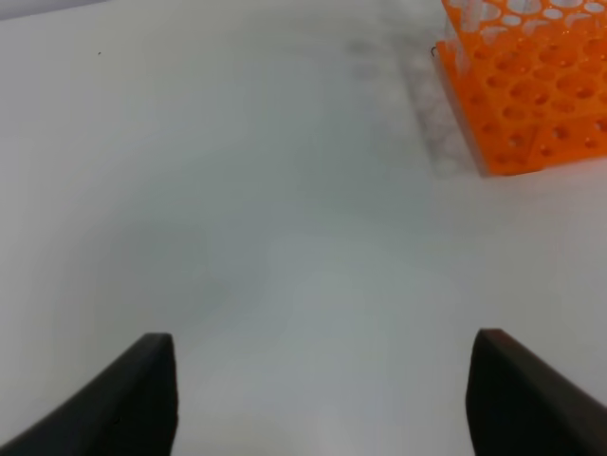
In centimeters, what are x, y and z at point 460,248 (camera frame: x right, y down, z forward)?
(10.8, 1.6, 39.9)

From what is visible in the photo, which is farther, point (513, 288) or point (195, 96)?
point (195, 96)

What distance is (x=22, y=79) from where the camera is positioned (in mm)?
550

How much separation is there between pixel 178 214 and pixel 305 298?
0.403ft

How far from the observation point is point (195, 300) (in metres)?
0.39

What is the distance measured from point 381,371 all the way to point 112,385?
27.3cm

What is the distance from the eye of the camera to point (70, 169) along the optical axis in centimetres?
47.2

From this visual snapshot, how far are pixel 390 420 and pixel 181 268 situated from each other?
174 mm

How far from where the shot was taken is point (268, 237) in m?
0.42

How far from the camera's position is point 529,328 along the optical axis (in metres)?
0.36

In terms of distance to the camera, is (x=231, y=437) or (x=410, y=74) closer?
(x=231, y=437)

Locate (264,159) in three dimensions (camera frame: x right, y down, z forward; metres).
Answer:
(-0.032, -0.053, 0.464)

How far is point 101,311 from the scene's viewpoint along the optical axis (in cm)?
38.9

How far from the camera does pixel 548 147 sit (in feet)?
1.36

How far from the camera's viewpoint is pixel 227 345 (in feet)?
1.20

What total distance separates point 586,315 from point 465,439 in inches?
4.48

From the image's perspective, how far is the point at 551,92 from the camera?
0.39 meters

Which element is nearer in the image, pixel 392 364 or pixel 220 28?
pixel 392 364

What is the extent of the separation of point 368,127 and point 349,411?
0.24 m

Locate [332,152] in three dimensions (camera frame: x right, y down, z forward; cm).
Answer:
(2.3, -5.8, 46.3)

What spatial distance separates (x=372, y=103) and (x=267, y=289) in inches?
7.83
